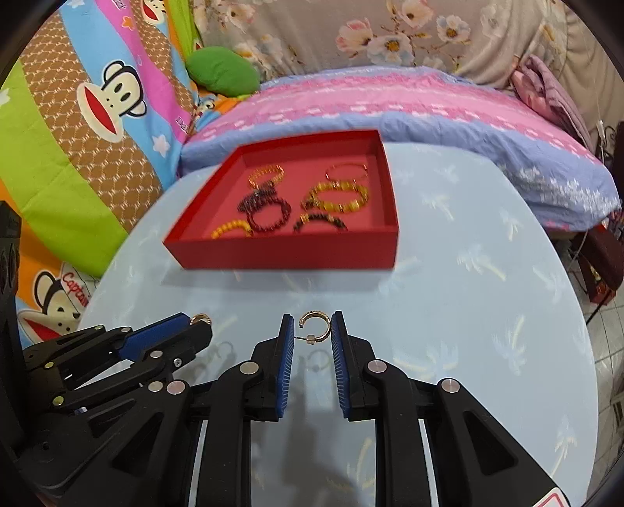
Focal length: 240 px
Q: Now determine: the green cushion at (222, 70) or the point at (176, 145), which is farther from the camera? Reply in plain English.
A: Comparing how far the green cushion at (222, 70) and the point at (176, 145) are from the camera, the farther is the green cushion at (222, 70).
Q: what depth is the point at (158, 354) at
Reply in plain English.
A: The point at (158, 354) sits 3.7 inches from the camera.
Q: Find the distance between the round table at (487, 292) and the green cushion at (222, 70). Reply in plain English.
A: The real-world distance between the round table at (487, 292) and the green cushion at (222, 70) is approximately 41.4 inches.
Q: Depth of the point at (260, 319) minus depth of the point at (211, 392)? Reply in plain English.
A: The camera's distance to the point at (260, 319) is greater than its distance to the point at (211, 392) by 5.6 inches.
